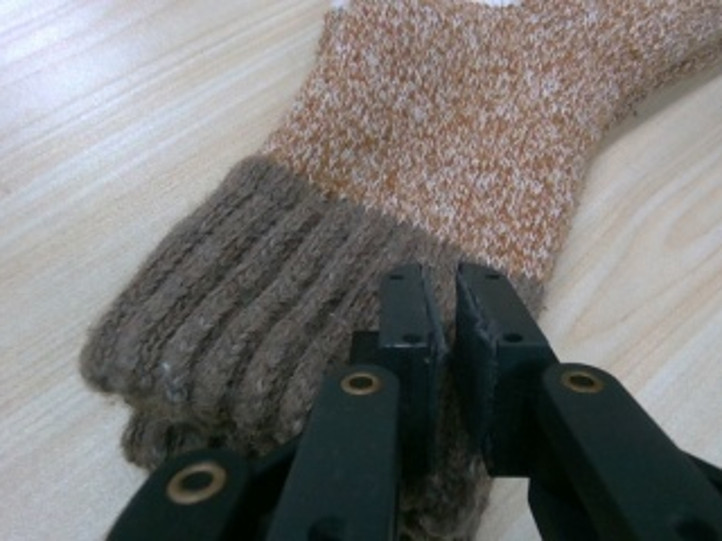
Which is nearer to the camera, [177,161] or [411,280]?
[411,280]

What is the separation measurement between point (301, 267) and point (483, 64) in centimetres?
9.9

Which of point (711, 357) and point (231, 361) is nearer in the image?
point (231, 361)

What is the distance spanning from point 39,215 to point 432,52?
13.1cm

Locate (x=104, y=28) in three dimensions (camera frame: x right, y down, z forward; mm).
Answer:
(-92, -87, 184)

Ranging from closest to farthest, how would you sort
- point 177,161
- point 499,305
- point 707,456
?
point 499,305 < point 707,456 < point 177,161

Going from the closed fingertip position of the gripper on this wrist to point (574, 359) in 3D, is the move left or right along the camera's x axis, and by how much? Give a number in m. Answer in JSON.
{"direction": "right", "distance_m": 0.041}

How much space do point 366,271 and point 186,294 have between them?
3.9 cm

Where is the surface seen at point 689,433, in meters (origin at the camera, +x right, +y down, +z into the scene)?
(0.090, 0.045, 0.126)

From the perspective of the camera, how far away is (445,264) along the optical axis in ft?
0.396

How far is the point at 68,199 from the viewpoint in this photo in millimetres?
155

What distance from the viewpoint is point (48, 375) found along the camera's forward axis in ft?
0.438

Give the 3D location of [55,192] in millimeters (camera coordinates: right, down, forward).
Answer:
(-92, -24, 156)

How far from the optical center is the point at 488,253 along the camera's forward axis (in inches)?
4.91

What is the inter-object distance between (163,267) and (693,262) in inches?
6.00

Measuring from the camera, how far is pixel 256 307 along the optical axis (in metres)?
0.103

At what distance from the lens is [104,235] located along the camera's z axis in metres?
0.150

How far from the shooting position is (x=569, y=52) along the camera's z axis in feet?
0.531

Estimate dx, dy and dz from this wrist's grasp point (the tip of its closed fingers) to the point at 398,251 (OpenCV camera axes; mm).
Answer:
(-10, -12, 10)

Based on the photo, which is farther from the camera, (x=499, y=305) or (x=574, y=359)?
(x=574, y=359)

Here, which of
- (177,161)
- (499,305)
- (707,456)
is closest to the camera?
(499,305)

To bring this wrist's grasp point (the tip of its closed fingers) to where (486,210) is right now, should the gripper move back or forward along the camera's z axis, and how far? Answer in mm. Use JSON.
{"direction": "forward", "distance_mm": 20}

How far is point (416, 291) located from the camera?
0.093 metres

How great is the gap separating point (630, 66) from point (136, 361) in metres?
0.175

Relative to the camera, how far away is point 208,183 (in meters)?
0.157

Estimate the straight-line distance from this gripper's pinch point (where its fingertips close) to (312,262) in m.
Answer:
0.032

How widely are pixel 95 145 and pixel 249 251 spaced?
83 mm
